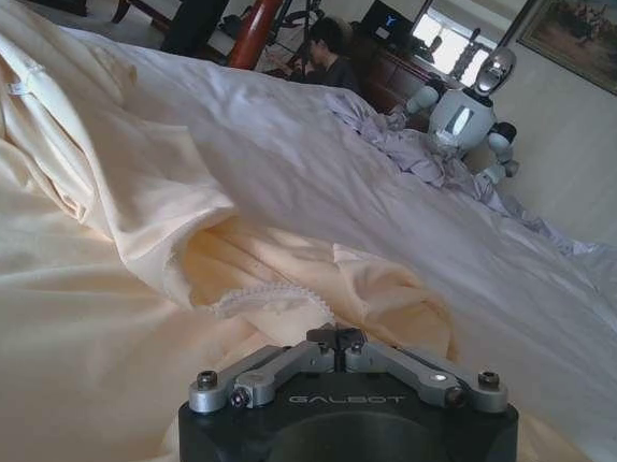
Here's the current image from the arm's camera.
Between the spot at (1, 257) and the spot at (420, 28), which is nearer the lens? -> spot at (1, 257)
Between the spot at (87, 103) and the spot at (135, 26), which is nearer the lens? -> spot at (87, 103)
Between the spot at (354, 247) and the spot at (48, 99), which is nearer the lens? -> spot at (48, 99)
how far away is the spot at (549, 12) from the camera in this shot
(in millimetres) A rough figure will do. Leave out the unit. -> 2992
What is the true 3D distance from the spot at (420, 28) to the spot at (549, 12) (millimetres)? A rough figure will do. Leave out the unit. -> 901
